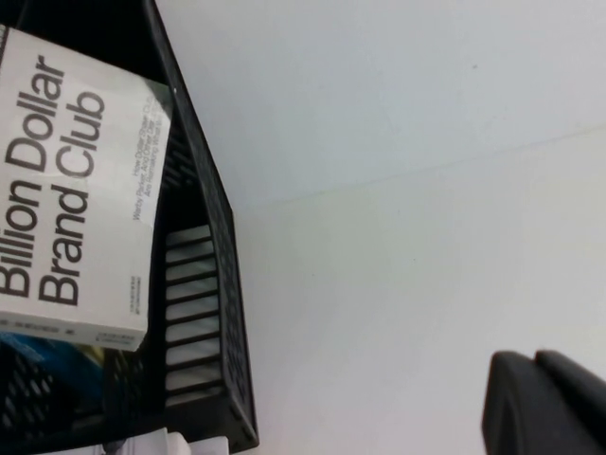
please estimate depth for the spot at <585, 167>
Report lengths in inches. Format: JSON
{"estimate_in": 22.6}
What's the camera depth reading for the spot at <49, 168>, in inches? Format: JSON
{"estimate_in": 13.0}
Is the spot at <167, 62> nearer than 20 in to the camera or not? Format: JSON
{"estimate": true}
Is the spot at <384, 130> nearer to the point the photo was taken from than the spot at <15, 391>? Format: JSON
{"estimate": false}
How much distance lies between the spot at <15, 391> and the spot at <384, 130>, point to point, in inches? Format: JSON
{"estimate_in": 15.3}
Give me the direct distance from the spot at <167, 62> to the spot at <99, 302>. Report lengths in inches. Format: JSON
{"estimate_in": 7.7}
